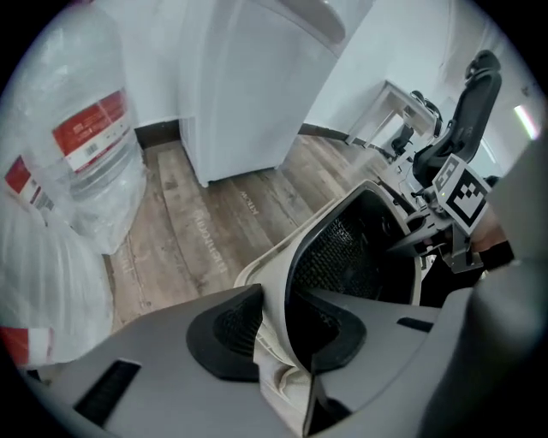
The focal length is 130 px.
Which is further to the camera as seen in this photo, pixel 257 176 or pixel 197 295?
pixel 257 176

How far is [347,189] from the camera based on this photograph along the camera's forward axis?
0.63 m

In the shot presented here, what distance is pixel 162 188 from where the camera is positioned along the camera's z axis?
0.28 metres

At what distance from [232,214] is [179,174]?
0.20 metres

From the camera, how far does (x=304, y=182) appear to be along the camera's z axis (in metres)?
0.50

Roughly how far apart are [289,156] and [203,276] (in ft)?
1.84

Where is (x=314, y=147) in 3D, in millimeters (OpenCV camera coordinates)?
(249, -440, 708)

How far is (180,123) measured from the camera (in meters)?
0.27

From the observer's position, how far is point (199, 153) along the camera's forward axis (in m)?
0.22

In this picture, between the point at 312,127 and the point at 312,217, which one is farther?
the point at 312,127

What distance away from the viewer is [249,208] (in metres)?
0.35

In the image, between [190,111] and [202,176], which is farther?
[202,176]

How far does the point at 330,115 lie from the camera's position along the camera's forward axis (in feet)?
2.30

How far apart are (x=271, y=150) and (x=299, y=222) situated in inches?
9.03

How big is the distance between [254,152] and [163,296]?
38.4 centimetres

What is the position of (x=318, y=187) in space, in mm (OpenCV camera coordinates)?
(187, -134, 520)

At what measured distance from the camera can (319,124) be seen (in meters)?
0.74
